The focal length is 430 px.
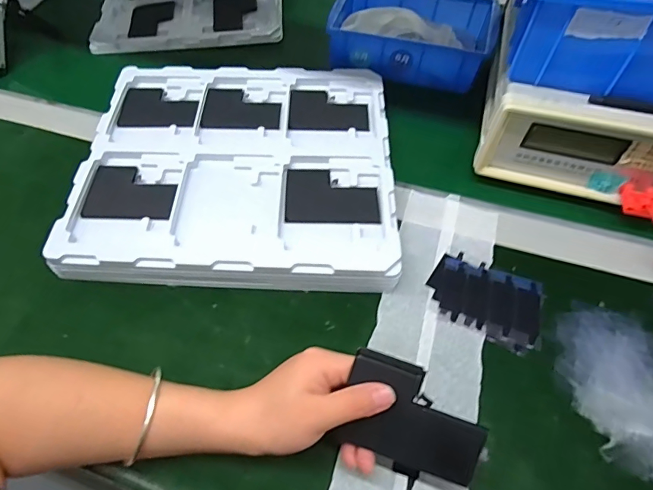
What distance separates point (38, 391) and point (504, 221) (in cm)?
42.6

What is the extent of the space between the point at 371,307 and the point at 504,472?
15.1 cm

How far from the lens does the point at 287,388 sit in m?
0.29

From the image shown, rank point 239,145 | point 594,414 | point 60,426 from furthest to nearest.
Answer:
1. point 239,145
2. point 594,414
3. point 60,426

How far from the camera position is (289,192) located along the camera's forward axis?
42.8 cm

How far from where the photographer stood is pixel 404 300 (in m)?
0.40

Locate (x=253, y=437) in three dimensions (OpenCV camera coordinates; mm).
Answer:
(-49, 123, 279)

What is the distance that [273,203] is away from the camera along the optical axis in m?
0.42

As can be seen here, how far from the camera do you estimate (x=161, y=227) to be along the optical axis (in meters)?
0.39

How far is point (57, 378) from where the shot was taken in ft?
0.91

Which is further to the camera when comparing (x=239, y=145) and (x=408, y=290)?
(x=239, y=145)

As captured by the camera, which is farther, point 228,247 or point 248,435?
point 228,247

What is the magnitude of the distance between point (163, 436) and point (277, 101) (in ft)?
1.23

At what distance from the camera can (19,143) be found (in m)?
0.48

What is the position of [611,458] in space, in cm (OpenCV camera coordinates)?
(19.9, 15.1, 34.2)

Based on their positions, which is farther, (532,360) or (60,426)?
(532,360)

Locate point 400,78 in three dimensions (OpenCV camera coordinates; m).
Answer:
(0.091, -0.214, 0.565)

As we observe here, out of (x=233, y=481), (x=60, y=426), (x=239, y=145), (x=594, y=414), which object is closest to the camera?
(x=60, y=426)

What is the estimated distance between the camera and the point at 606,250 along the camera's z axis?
434 millimetres

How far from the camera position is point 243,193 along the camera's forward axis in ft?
1.39

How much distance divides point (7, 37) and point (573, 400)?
2.540 feet

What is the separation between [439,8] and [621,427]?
0.52 metres

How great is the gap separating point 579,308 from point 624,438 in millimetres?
103
